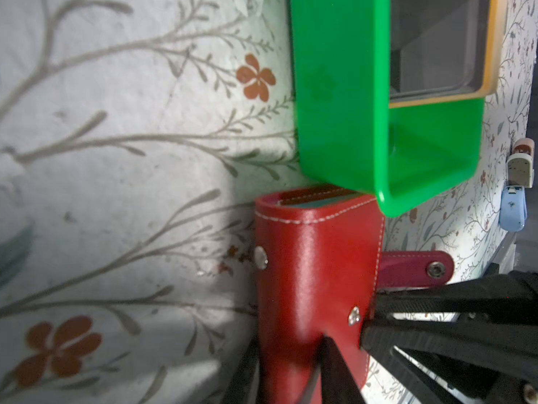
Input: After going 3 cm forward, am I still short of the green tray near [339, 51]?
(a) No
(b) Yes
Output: (a)
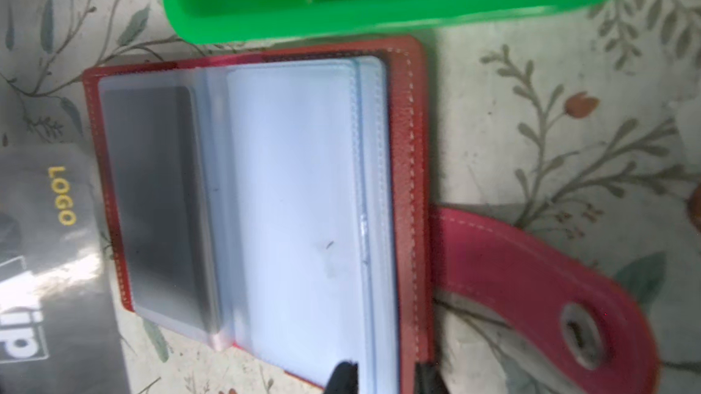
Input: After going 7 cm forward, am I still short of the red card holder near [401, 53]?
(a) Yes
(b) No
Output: (b)
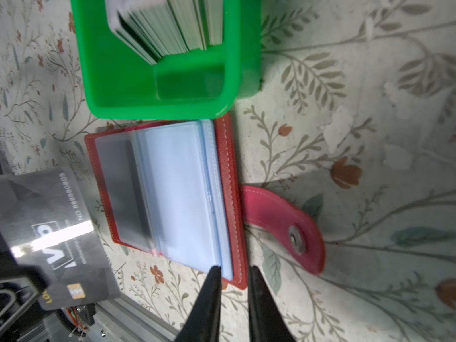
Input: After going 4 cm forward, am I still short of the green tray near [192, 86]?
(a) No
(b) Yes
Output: (b)
